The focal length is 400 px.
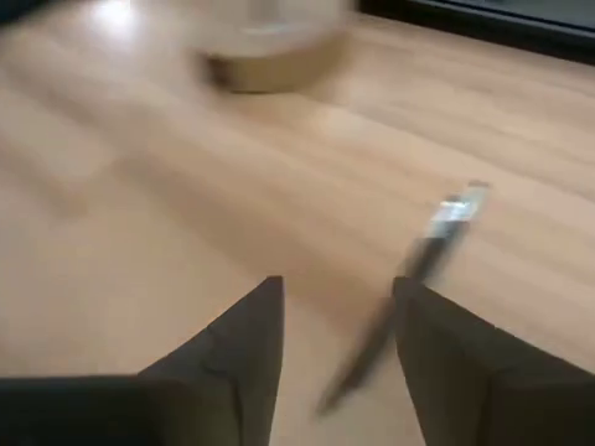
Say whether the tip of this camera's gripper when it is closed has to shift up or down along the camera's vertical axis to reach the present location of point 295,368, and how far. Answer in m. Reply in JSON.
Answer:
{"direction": "down", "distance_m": 0.051}

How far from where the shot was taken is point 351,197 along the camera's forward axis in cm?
25.6

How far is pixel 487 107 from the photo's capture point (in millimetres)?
292

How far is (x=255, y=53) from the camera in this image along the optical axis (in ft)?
1.03

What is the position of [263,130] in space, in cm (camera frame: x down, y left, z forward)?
(-7.0, 2.6, 30.7)

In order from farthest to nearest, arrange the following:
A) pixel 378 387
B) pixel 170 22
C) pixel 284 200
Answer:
pixel 170 22, pixel 284 200, pixel 378 387

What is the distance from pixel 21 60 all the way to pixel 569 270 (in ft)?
1.73

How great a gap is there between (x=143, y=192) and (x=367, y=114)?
17.3 cm

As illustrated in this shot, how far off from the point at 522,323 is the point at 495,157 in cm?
11.6

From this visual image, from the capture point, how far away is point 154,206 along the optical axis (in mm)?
273

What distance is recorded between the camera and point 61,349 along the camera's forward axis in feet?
0.71

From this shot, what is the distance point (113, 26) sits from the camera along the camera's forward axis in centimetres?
45.1

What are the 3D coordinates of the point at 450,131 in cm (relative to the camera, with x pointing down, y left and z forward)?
(-6.4, -10.8, 28.1)

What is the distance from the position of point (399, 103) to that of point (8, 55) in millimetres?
425

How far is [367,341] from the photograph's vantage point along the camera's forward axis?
19.8 cm

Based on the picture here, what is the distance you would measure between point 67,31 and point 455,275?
487 mm

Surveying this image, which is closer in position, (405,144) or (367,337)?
(367,337)

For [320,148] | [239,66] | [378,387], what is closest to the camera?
[378,387]

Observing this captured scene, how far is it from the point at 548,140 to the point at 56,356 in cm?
32.5

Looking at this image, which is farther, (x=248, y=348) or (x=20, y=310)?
(x=20, y=310)

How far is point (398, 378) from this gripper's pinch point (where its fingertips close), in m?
0.10

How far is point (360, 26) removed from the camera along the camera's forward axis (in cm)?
38.2

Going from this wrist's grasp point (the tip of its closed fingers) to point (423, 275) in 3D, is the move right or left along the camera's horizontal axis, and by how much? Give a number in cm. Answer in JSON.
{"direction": "right", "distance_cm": 5.6}

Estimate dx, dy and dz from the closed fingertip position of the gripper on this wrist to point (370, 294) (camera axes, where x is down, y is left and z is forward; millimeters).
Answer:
(19, -27, 105)

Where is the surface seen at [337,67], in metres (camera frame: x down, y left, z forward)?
(-0.133, -0.035, 0.345)

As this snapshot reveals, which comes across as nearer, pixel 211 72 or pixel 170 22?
pixel 211 72

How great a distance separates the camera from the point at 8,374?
21.1cm
